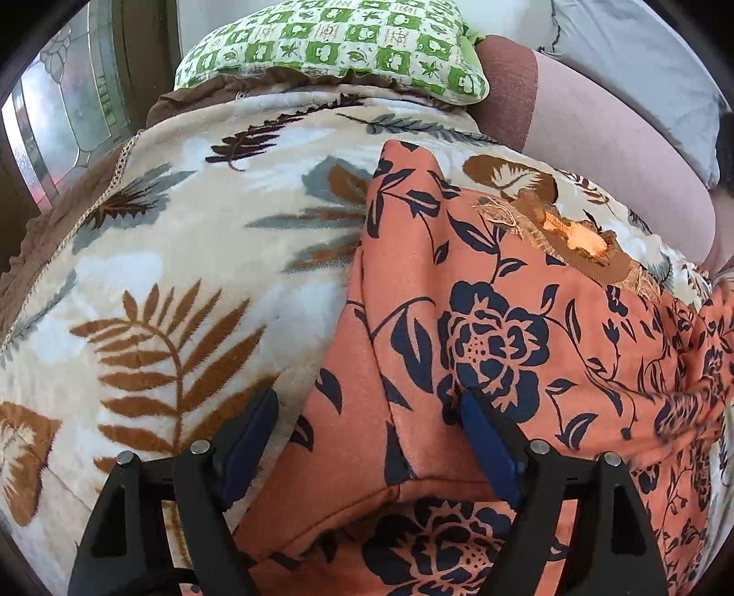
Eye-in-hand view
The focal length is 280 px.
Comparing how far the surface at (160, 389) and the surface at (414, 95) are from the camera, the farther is the surface at (414, 95).
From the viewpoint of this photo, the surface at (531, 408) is 4.3 inches away.
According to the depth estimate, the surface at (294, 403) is 4.5 inches from the camera.
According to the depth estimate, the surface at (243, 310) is 5.4 inches from the camera.
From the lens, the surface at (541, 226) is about 7.8 inches away.
